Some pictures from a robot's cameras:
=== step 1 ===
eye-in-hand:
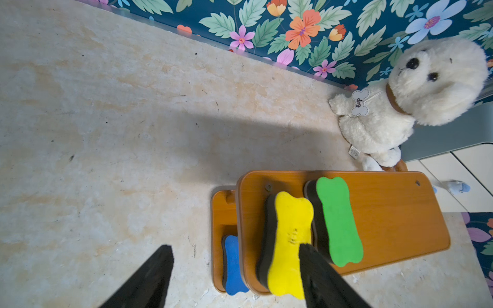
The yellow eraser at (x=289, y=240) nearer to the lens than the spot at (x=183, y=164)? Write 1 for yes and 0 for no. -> 1
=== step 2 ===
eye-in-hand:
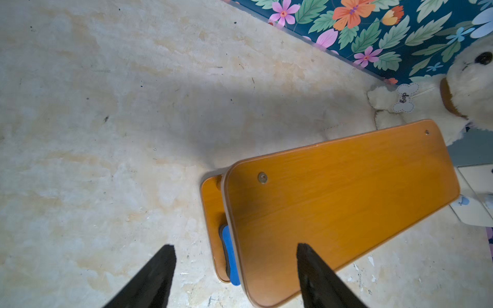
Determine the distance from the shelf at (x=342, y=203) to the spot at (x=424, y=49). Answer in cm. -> 50.5cm
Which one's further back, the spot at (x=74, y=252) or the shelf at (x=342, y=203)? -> The spot at (x=74, y=252)
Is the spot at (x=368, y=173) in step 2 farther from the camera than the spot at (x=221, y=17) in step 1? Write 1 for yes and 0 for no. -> 0
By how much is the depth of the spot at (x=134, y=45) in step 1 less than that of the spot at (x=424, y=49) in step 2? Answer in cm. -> 10.5cm
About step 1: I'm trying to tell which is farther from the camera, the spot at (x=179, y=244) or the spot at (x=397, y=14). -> The spot at (x=397, y=14)
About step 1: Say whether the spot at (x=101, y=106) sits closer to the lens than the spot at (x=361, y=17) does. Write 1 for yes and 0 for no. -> 1
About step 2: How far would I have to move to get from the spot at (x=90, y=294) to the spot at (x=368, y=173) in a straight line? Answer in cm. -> 32.5cm
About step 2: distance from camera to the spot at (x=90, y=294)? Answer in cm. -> 18.6cm
